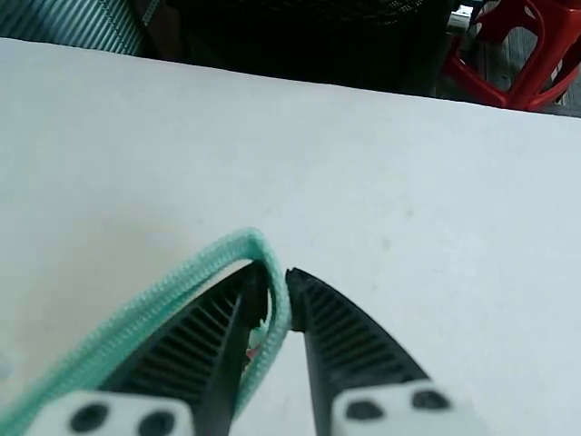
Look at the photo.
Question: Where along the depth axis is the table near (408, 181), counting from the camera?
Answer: 30.5 cm.

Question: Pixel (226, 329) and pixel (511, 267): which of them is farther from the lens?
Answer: Pixel (511, 267).

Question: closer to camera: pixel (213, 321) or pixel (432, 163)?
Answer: Pixel (213, 321).

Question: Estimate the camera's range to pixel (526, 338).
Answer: 27.8 cm.

